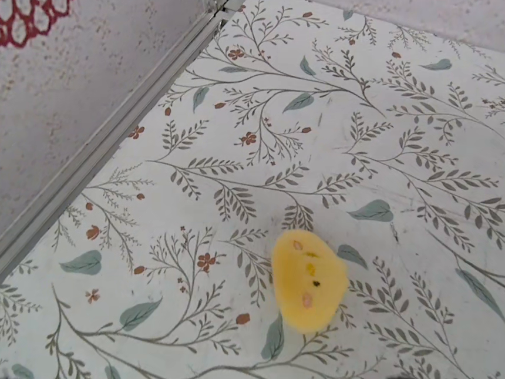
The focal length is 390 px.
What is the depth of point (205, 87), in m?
0.389
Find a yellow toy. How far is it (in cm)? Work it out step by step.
Position in the image: (309, 271)
Edges: (273, 284), (346, 275)
Span in the image = sqrt((346 - 273)^2 + (284 - 275)^2) = 74 px
Physical span: about 4.7 cm
Depth = focal length * physical span / span in the image = 390 * 4.7 / 74 = 24.8 cm
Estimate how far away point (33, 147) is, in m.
0.376
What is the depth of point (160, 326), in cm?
27.1
